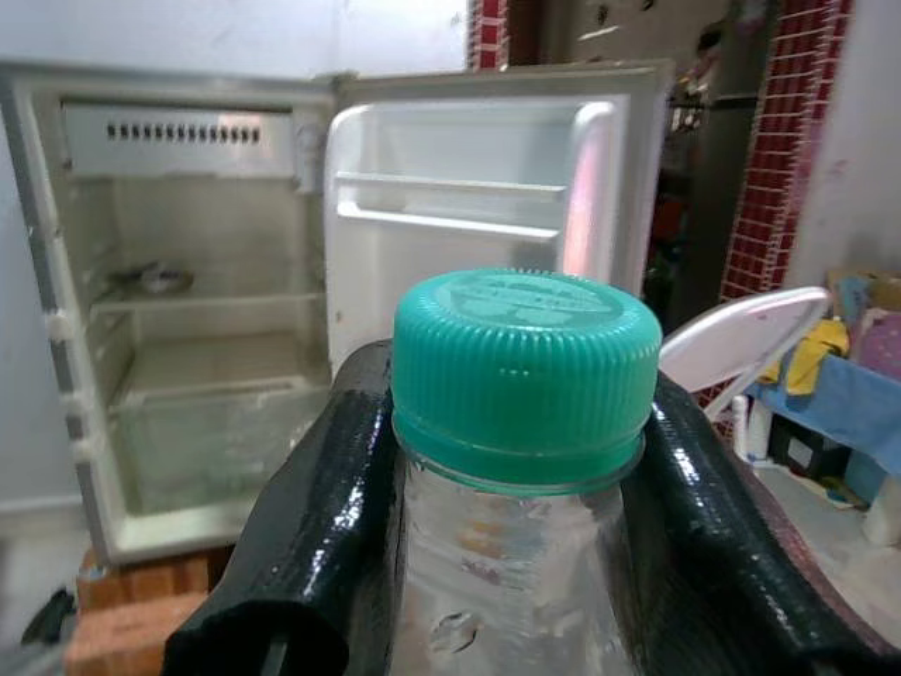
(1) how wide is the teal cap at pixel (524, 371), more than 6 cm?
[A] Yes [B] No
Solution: [B] No
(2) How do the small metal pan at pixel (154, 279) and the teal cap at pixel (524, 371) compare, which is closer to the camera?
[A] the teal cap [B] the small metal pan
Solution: [A] the teal cap
